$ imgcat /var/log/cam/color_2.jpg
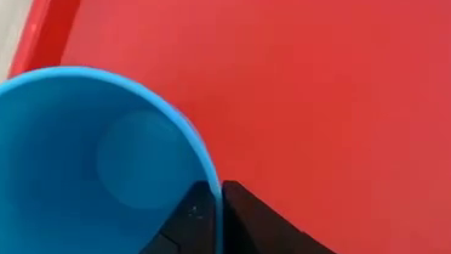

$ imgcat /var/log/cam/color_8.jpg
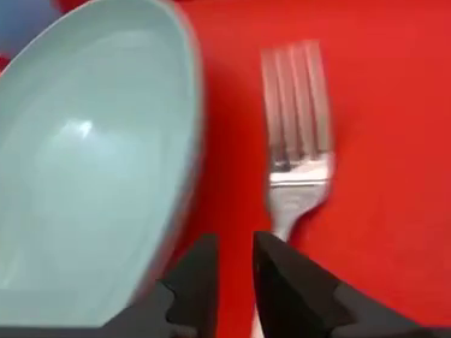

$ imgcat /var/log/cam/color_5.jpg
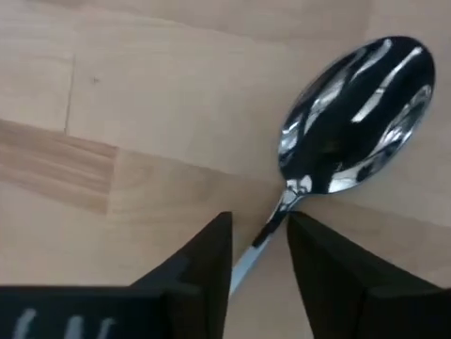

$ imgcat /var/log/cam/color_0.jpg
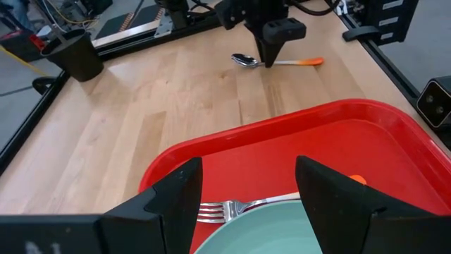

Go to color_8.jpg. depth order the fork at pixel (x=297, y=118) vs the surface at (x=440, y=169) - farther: the fork at pixel (x=297, y=118)
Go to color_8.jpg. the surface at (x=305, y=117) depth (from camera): 15.8 cm
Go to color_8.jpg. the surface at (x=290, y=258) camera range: 8.8 cm
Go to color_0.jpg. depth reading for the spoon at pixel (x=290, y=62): 42.5 cm
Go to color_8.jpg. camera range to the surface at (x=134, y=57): 22.5 cm
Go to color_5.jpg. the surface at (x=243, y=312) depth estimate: 12.4 cm
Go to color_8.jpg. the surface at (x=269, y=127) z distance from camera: 16.4 cm
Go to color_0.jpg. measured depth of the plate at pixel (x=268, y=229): 23.4 cm
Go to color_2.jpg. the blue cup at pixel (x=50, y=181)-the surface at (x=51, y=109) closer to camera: the surface at (x=51, y=109)
